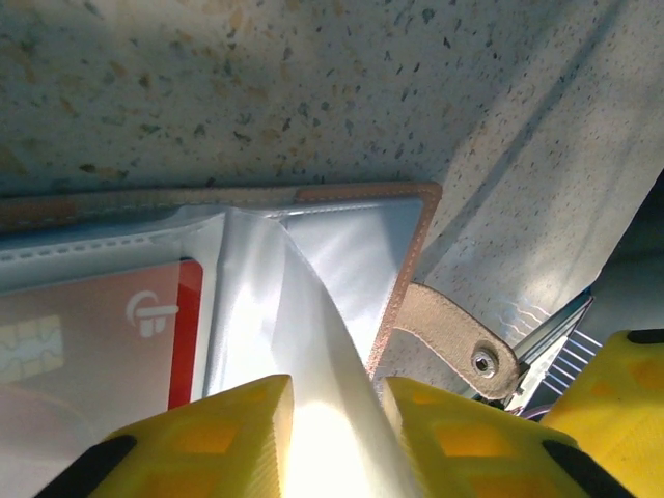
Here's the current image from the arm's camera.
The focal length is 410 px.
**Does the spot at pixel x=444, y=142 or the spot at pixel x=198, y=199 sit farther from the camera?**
spot at pixel x=444, y=142

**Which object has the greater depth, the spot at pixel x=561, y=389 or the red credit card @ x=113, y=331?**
spot at pixel x=561, y=389

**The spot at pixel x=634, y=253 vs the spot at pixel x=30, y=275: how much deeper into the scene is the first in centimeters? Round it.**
47

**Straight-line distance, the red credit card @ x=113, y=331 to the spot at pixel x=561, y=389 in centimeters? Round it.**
72

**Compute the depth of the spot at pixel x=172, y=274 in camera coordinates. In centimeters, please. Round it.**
8

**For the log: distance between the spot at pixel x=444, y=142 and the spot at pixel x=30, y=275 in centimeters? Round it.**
11

